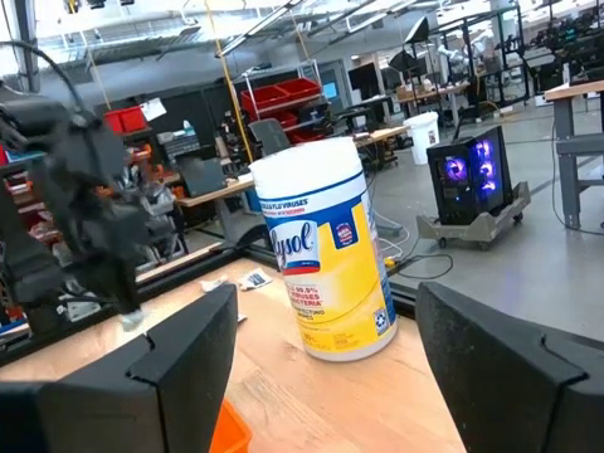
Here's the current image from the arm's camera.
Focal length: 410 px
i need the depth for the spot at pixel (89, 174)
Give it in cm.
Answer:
39.1 cm from the camera.
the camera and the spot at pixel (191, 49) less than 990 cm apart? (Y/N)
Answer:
Y
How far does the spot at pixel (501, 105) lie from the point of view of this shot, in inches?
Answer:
That's 188.8 in.
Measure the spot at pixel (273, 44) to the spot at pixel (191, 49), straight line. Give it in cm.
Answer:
Close to 101.9 cm.
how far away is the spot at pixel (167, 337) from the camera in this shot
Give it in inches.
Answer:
Maybe 2.8 in.
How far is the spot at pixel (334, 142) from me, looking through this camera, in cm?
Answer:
About 35.5 cm.
